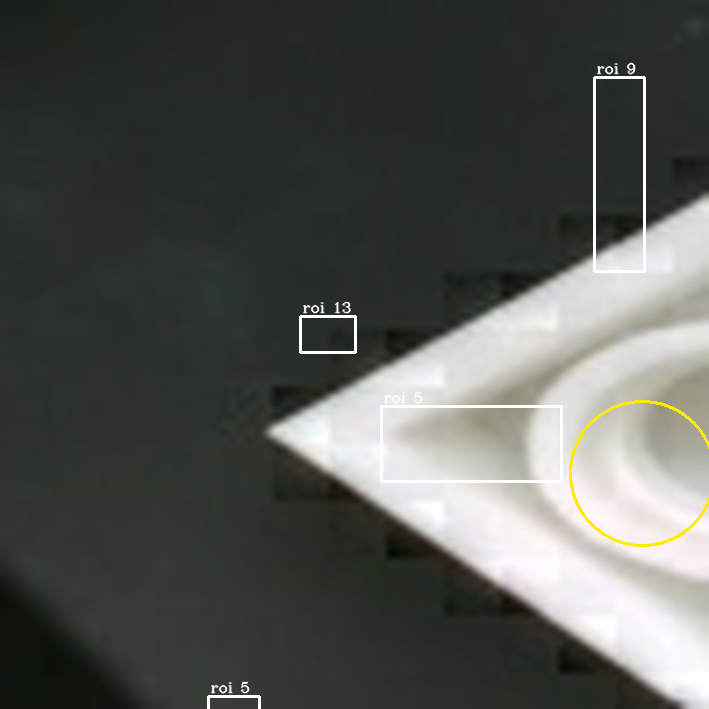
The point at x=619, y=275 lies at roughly 13.5 centimeters from the camera.
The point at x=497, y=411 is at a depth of 15.0 centimeters.
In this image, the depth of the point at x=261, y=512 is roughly 17.6 centimeters.
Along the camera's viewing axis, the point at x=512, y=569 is 14.0 centimeters out.
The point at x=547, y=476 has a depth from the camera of 14.0 centimeters.
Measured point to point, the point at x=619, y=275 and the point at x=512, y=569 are 3.7 centimeters apart.
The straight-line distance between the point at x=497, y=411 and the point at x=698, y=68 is 5.4 centimeters.
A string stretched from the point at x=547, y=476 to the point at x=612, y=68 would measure 6.3 centimeters.
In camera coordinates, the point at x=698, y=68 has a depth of 16.3 centimeters.
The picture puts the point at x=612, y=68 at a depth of 16.5 centimeters.
